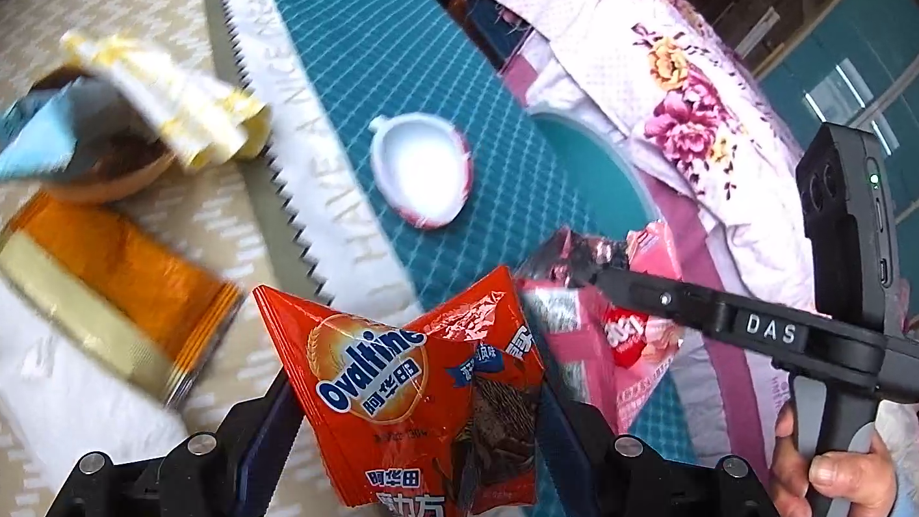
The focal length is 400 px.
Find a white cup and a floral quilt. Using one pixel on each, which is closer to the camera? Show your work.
White cup: at (421, 170), depth: about 21.8 cm
Floral quilt: at (685, 92), depth: about 43.3 cm
Depths: 21.8 < 43.3
Closer: white cup
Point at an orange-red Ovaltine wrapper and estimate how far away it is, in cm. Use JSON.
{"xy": [398, 384], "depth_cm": 9.4}
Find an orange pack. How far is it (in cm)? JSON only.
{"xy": [106, 274], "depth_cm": 12.8}
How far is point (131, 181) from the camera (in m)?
0.144
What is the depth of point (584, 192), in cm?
52.2
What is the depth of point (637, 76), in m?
0.486
